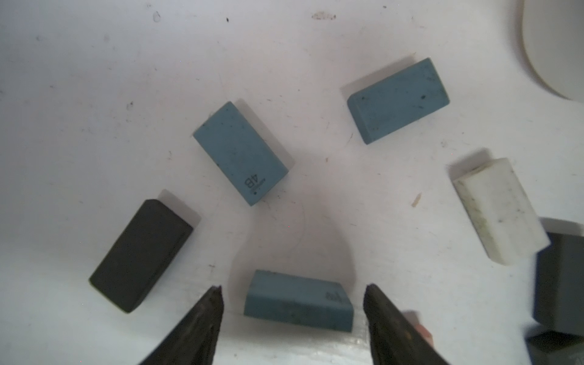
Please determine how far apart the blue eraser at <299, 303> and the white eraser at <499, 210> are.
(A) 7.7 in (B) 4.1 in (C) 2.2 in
(B)
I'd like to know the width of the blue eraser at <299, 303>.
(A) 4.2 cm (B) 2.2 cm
(B)
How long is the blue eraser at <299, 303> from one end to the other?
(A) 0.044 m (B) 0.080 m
(A)
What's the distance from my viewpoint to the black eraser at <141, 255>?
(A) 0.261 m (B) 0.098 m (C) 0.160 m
(B)
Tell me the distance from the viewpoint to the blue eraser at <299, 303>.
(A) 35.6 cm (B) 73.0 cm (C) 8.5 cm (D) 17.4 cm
(C)
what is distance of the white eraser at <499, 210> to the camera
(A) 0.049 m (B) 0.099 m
(B)
